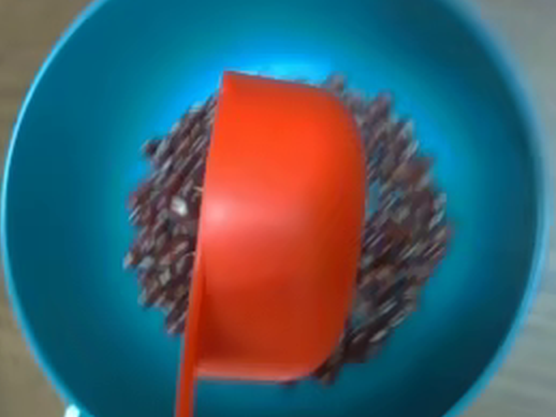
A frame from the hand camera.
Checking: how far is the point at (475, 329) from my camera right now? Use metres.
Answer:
0.217
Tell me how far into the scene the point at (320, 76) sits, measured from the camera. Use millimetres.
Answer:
268
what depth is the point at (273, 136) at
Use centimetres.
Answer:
12.8
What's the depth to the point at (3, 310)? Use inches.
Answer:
13.1
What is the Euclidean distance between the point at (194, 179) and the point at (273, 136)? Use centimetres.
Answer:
14.5
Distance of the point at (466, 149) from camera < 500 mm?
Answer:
Yep
